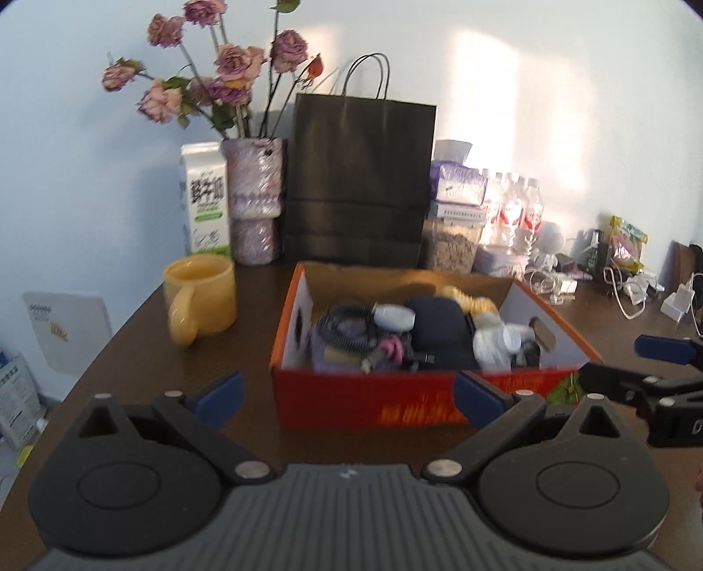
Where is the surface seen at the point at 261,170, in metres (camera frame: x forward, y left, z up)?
(0.534, 0.154, 0.215)

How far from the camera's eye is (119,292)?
0.74 m

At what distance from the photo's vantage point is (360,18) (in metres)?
0.51

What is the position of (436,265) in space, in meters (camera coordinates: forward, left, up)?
(0.626, -0.172, 0.054)

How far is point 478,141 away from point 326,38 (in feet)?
1.31

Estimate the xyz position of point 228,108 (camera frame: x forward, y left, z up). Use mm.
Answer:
(471, 207, 317)

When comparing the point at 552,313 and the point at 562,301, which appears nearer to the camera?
the point at 552,313

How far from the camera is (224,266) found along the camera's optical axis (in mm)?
418

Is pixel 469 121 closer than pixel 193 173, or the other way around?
pixel 193 173

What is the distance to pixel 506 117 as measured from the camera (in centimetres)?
61.0

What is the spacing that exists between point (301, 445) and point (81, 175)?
852mm

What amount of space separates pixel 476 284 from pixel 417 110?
1.044ft

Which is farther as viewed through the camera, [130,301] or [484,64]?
[130,301]

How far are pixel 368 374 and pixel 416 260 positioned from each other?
414mm

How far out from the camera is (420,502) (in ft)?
0.16

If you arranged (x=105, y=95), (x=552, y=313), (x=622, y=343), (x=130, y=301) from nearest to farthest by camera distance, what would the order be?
(x=552, y=313) < (x=622, y=343) < (x=105, y=95) < (x=130, y=301)

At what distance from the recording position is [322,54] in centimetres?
54.3

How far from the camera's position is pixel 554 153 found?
645mm

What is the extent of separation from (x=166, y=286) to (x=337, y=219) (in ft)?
1.08

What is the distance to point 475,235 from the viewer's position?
1.981 ft

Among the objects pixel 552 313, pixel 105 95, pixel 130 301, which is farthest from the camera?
pixel 130 301

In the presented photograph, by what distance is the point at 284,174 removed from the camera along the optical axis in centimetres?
56.8

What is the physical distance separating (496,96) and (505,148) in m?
0.12
